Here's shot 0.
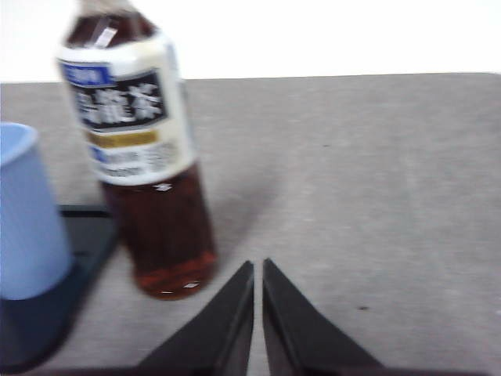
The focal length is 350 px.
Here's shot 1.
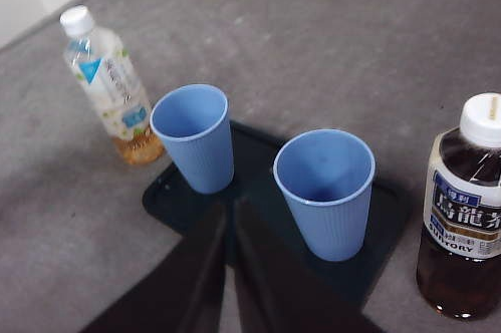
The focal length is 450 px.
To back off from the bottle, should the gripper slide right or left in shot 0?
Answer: Right
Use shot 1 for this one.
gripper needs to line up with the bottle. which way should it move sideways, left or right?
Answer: Right
